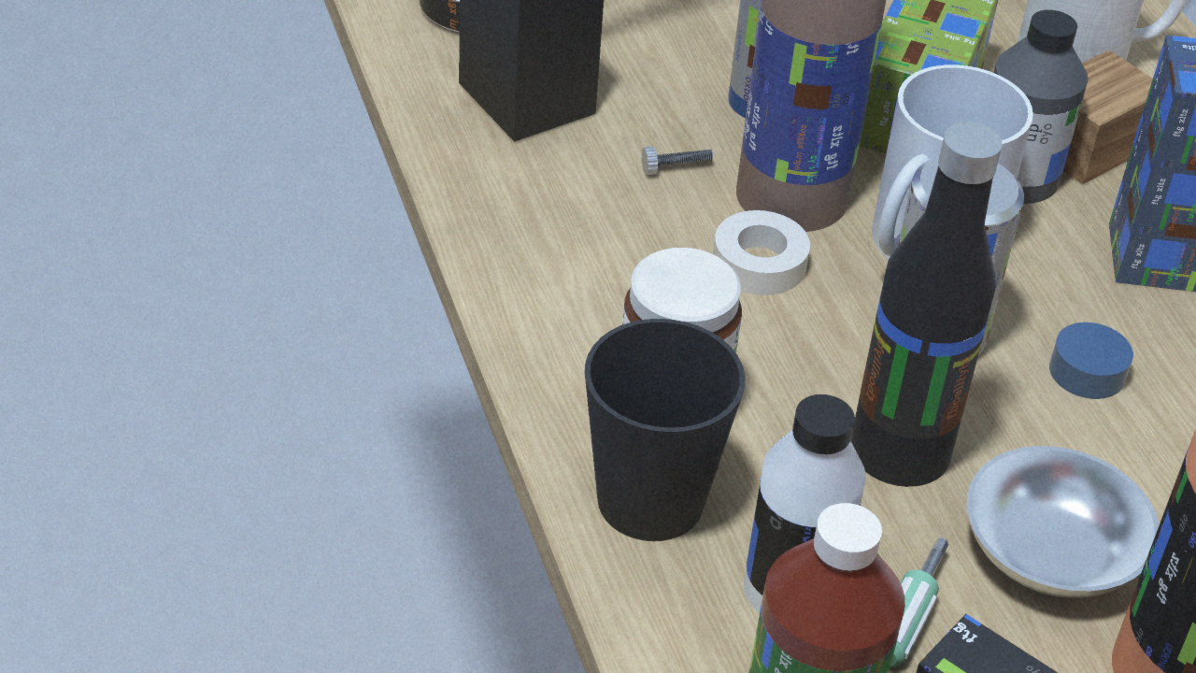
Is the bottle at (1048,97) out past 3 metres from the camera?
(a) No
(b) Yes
(a) No
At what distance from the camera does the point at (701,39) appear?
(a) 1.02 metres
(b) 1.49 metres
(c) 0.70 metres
(b) 1.49 metres
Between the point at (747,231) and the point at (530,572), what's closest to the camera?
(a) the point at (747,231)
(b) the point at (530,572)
(a) the point at (747,231)
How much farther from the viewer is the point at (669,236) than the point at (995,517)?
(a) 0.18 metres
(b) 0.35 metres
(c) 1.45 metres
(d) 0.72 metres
(a) 0.18 metres
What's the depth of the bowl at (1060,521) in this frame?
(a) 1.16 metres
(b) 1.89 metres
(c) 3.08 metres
(a) 1.16 metres
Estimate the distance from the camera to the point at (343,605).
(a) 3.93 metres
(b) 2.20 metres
(b) 2.20 metres
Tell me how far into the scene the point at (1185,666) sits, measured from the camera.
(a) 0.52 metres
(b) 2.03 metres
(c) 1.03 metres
(c) 1.03 metres
